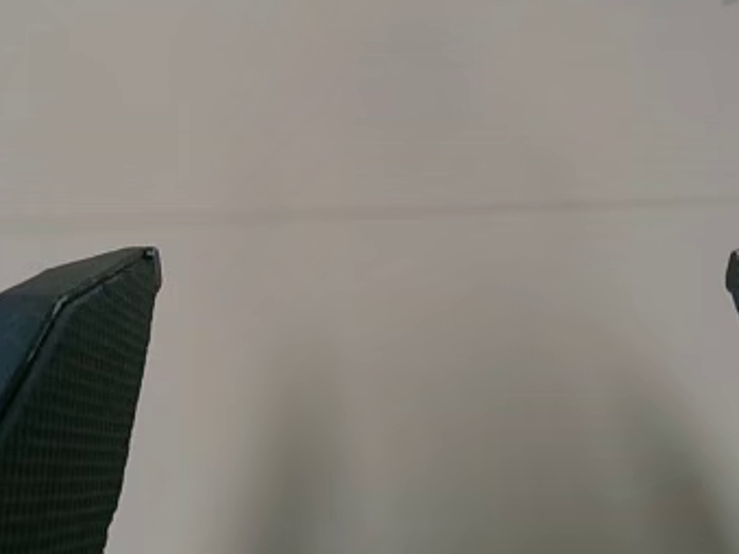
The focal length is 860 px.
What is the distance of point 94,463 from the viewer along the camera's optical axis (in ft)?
0.27

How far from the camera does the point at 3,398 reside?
0.07 m

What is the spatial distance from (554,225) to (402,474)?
0.09 metres

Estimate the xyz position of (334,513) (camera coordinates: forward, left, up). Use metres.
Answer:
(0.182, 0.007, -0.049)

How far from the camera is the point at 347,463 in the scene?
0.622 feet

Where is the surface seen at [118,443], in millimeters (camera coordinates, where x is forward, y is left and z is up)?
(89, 26, -17)

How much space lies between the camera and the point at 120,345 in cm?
8.8

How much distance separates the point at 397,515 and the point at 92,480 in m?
0.11

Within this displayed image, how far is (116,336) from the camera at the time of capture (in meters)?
0.09

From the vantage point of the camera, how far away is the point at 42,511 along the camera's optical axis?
0.07 m

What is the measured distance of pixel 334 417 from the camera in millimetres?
196

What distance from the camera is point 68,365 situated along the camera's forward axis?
73 mm

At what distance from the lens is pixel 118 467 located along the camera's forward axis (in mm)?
90

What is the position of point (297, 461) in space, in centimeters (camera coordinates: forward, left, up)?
(18.8, 1.5, -3.9)
